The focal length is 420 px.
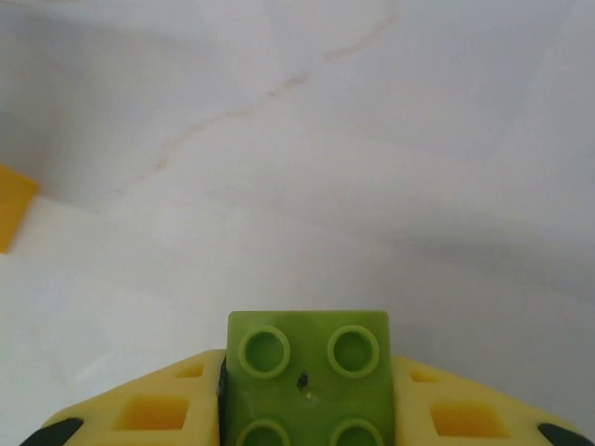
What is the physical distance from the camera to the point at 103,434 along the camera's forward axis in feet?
0.196

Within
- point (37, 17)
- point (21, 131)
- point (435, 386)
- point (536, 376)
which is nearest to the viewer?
point (435, 386)

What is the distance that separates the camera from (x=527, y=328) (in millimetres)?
124

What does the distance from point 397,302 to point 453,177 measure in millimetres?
47

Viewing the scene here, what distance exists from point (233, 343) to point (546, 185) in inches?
4.52

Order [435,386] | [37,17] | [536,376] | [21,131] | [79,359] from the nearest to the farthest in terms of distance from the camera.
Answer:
[435,386] → [536,376] → [79,359] → [21,131] → [37,17]

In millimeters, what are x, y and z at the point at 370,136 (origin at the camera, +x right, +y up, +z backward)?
(27, 32, -153)

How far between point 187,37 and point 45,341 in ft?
0.449

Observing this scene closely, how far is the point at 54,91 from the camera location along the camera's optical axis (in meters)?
0.190

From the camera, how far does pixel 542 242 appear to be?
0.427ft

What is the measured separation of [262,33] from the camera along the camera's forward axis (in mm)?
177

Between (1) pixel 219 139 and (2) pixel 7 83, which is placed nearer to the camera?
(1) pixel 219 139

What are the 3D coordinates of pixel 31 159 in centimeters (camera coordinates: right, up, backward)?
(-11.5, 2.7, -18.1)

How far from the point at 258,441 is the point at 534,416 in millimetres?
45

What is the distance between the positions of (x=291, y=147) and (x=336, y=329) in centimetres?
9.3

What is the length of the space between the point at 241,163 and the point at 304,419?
0.106 m

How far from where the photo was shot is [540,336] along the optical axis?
0.401 feet

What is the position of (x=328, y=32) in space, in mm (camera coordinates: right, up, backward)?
(13, 78, -171)

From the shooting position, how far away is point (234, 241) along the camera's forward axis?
0.151m

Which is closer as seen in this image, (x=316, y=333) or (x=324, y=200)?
(x=316, y=333)

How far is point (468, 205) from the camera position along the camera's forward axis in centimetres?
13.8

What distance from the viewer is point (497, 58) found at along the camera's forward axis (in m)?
0.153

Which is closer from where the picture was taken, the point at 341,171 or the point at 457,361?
the point at 457,361
